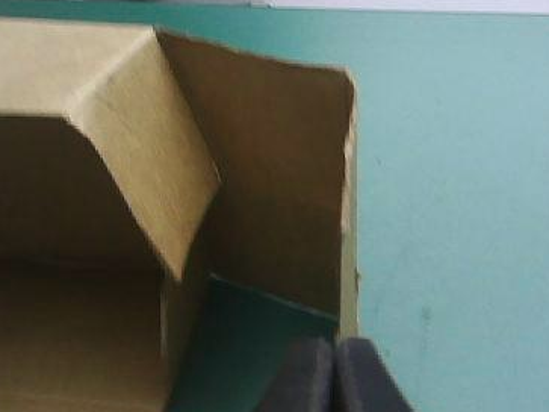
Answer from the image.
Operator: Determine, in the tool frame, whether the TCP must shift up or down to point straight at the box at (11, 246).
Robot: To aim directly at the box at (11, 246), the end effector must shift, in its own frame, down.
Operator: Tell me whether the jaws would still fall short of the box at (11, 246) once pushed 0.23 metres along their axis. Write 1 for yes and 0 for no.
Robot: 1
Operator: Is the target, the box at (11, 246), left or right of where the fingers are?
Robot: The lateral correction needed for the box at (11, 246) is to the left.
